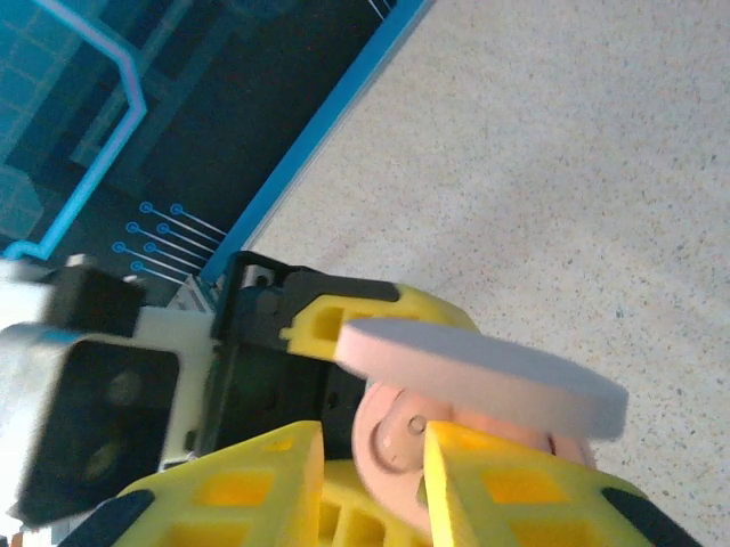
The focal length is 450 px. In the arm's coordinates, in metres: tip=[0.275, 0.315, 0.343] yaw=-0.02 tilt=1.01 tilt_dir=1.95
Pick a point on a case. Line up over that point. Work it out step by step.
Case: at (394, 439)
Where the gripper would land: (416, 449)
Gap right in the image ≈ -0.006 m
Gap up in the image ≈ 0.003 m
Image right, in the arm's axes = (cos(yaw), sin(yaw)) = (cos(-0.02), sin(-0.02)) = (1.000, -0.020)
Image up, in the arm's axes = (-sin(yaw), cos(yaw)) = (0.020, 1.000)
Move = gap right * image right + gap up * image up = -0.006 * (1.000, -0.020) + 0.003 * (0.020, 1.000) = (-0.006, 0.003) m
Goal = tip + move = (0.275, 0.315) + (-0.006, 0.003) = (0.269, 0.318) m
Length of the move = sqrt((-0.006)^2 + 0.003^2) = 0.007 m
Lined up to begin with (within 0.02 m)? 0.007 < 0.02, so yes
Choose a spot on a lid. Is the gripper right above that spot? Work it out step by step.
Lid: at (479, 376)
Where the gripper would land: (416, 449)
Gap right in the image ≈ 0.025 m
Gap up in the image ≈ 0.010 m
Image right, in the arm's axes = (cos(yaw), sin(yaw)) = (cos(-0.02), sin(-0.02)) = (1.000, -0.020)
Image up, in the arm's axes = (-sin(yaw), cos(yaw)) = (0.020, 1.000)
Move = gap right * image right + gap up * image up = 0.025 * (1.000, -0.020) + 0.010 * (0.020, 1.000) = (0.025, 0.009) m
Goal = tip + move = (0.275, 0.315) + (0.025, 0.009) = (0.300, 0.324) m
Length of the move = sqrt(0.025^2 + 0.009^2) = 0.027 m
Lined up (within 0.02 m)? 0.027 >= 0.02, so no
